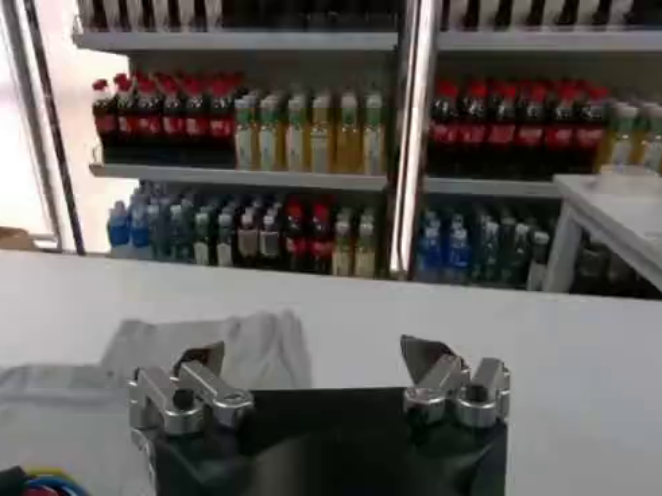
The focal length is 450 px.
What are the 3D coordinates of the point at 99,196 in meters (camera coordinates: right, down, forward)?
(-1.095, -0.245, 2.044)

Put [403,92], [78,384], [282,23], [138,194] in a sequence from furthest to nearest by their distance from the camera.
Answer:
[138,194], [282,23], [403,92], [78,384]

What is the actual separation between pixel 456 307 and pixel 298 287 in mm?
173

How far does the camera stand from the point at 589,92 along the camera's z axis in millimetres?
1181

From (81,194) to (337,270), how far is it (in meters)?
1.435

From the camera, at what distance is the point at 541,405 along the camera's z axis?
35.2 centimetres

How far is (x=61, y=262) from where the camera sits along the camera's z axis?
55.2 centimetres

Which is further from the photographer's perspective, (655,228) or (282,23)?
(282,23)

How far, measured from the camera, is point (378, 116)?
119.5cm

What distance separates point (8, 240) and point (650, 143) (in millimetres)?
2389

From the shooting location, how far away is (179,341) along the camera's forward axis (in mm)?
407

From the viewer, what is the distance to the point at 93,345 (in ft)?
1.301

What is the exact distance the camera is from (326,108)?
120.2 cm

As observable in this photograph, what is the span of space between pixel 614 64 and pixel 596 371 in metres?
1.298

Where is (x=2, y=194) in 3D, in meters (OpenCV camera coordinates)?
(-1.615, -0.262, 2.086)

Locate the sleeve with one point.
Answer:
(212, 337)

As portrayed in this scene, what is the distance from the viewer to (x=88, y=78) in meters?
1.849
